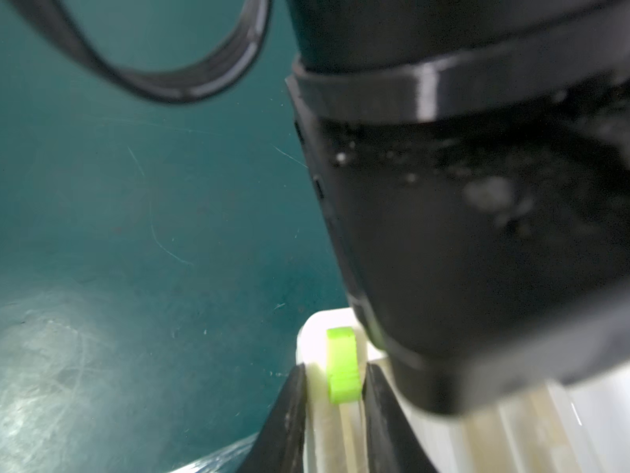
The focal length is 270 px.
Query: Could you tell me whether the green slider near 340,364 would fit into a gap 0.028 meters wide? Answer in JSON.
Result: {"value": true}
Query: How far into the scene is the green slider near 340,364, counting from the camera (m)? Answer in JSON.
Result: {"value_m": 0.095}
